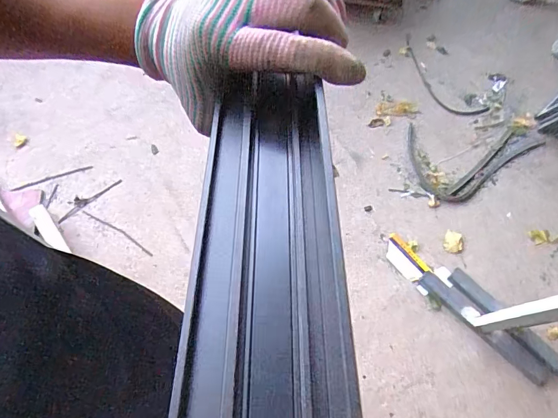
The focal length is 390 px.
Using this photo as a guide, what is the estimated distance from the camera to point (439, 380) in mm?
1361

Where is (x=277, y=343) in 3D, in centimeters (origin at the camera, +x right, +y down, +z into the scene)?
(-0.1, 12.8, 37.0)

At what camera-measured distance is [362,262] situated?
1.554m

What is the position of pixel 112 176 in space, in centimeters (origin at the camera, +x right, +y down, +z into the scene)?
(-69.8, -13.7, 163.8)

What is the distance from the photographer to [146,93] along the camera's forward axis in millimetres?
1724

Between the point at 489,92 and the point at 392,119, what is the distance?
53.3cm

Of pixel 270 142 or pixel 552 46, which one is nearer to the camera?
pixel 270 142

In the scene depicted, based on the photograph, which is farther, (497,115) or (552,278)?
(497,115)

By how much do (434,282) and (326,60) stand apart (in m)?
1.438

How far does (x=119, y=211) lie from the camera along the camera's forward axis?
5.219 feet

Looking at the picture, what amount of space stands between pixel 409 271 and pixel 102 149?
143.8 centimetres

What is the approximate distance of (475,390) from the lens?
4.431 ft

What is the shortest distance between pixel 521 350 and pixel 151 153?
1.639 metres

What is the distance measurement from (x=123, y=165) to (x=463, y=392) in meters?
1.588

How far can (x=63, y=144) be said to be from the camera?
177.6 cm

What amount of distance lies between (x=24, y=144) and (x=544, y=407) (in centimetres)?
233.8

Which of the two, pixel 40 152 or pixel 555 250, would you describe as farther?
pixel 40 152

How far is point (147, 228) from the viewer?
1582 mm

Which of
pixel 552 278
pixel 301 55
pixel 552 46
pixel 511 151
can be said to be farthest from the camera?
pixel 552 46

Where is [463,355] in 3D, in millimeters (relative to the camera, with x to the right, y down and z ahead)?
(644, 513, 1366)

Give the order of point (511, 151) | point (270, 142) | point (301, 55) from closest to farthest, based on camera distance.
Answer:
point (301, 55)
point (270, 142)
point (511, 151)

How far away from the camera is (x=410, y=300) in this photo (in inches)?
57.91

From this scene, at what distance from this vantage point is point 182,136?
1741 mm
